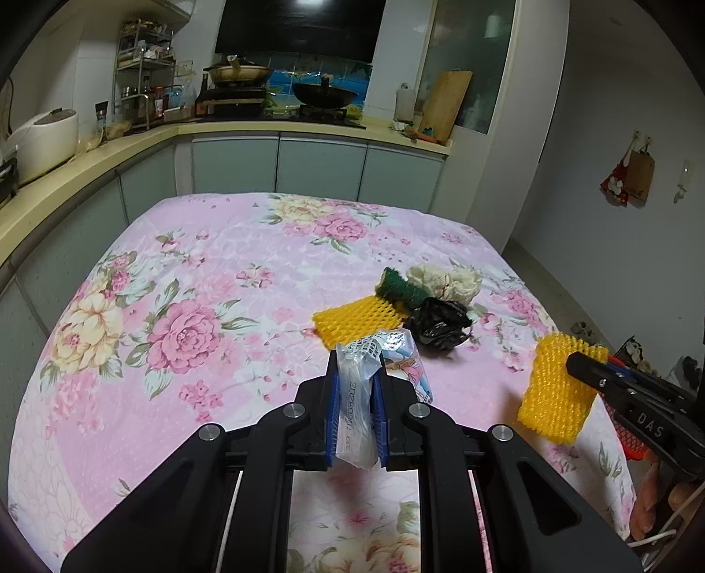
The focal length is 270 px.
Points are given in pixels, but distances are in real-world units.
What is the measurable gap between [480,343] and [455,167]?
1.038 metres

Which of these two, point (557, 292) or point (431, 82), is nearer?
point (431, 82)

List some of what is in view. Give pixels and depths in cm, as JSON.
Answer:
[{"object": "wrapper", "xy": [359, 396], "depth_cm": 10.0}]

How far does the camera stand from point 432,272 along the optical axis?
28.3 cm

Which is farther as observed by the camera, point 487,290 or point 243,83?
point 243,83

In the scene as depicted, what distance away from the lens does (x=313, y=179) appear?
105.2cm

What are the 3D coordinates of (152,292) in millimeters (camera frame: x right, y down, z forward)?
(-212, -1, 232)

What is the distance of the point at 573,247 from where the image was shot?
1624mm

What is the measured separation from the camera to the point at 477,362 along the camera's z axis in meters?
0.248

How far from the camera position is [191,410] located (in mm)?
162

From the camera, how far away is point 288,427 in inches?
2.63

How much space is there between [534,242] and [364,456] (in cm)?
259.6

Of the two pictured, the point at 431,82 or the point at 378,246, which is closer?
the point at 378,246

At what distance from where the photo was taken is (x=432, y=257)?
383mm

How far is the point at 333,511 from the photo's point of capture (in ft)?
0.424

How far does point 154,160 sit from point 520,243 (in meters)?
2.752

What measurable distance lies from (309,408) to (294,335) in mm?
165

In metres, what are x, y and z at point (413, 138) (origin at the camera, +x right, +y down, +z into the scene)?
(0.270, -0.676, 1.029)
